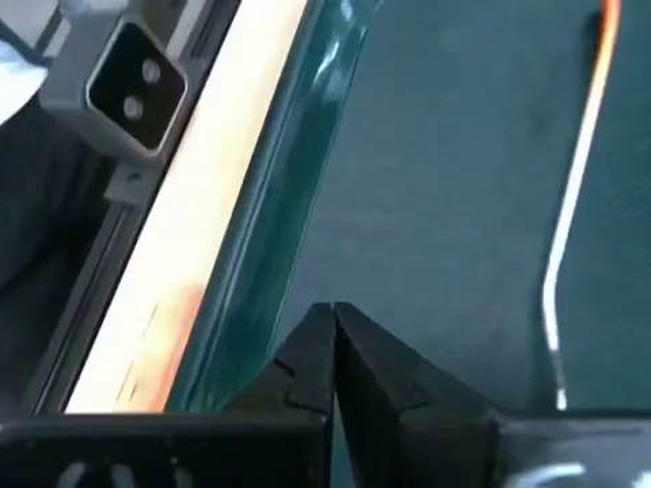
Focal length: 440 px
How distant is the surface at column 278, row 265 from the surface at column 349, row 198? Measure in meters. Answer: About 0.037 m.
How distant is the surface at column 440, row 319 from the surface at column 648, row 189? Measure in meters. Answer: About 0.077 m.
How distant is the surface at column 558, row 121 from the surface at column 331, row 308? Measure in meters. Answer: About 0.116 m.
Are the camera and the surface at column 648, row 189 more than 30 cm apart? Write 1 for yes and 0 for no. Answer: 0
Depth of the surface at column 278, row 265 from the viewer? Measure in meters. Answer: About 0.162 m.
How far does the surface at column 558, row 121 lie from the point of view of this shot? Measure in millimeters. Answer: About 160 mm.
